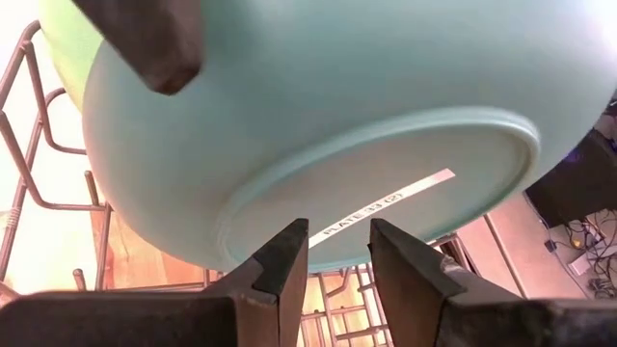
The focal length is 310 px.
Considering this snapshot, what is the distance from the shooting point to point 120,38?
0.061 metres

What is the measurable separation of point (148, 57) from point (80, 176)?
0.840 feet

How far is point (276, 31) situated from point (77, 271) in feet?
0.799

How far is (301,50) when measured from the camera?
0.077 m

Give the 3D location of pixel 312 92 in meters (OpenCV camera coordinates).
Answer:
(0.000, -0.022, 0.083)

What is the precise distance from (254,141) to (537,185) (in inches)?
99.77

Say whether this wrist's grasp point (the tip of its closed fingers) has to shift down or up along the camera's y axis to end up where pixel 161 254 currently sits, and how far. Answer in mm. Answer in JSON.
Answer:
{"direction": "down", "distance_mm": 47}

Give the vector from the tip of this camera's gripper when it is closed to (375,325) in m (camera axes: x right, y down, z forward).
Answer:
(0.052, 0.128, 0.194)

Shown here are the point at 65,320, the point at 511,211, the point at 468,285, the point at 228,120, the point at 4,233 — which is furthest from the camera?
the point at 511,211

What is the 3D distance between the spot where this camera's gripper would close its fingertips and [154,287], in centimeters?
19.8

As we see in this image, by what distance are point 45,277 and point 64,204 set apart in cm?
5.4

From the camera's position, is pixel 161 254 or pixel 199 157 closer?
pixel 199 157

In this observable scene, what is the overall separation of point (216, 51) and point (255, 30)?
0.035 feet

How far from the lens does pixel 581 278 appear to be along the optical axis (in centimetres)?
191.8

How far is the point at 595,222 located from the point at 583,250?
0.220 meters

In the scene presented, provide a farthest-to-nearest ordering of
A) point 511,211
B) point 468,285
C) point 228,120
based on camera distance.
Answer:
point 511,211 → point 228,120 → point 468,285

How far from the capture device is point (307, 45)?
7.7cm

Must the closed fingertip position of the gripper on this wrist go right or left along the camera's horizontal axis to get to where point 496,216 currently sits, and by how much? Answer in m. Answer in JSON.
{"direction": "right", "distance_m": 1.105}

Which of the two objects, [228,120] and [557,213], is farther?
[557,213]

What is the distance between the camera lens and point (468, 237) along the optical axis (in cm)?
164.1

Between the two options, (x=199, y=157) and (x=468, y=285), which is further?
(x=199, y=157)

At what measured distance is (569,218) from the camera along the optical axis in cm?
197.5

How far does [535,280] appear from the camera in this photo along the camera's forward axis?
5.689 feet

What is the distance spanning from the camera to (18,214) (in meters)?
0.221

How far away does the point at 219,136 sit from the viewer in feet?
0.292

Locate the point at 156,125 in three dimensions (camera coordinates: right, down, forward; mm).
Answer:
(-44, -14, 89)

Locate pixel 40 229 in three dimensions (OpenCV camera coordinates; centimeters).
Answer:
(-20.0, 4.1, 22.8)
